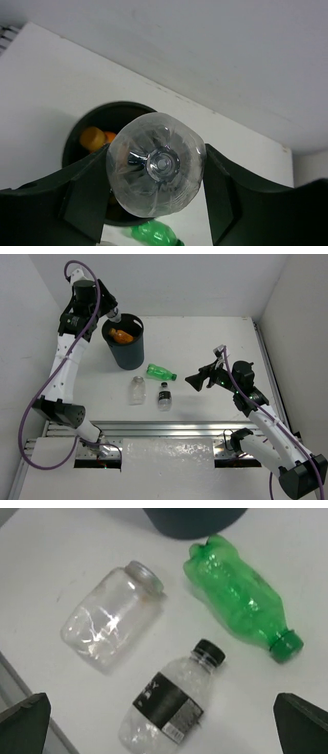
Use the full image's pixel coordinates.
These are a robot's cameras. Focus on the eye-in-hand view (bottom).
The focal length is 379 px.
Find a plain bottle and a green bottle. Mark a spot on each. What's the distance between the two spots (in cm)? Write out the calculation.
Plain bottle: at (108, 616), depth ≈ 46.2 cm
Green bottle: at (240, 597), depth ≈ 39.1 cm
Gap across the image ≈ 14.7 cm
Depth gap = 46.2 − 39.1 = 7.1 cm
Straight-line distance = √(gap across the image² + depth gap²) = √(14.7² + 7.1²) = 16.3 cm
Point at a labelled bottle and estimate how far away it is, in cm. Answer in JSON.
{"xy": [166, 703], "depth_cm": 35.1}
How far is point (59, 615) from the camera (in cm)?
54.1
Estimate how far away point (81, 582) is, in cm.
55.4
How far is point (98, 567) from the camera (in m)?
0.554
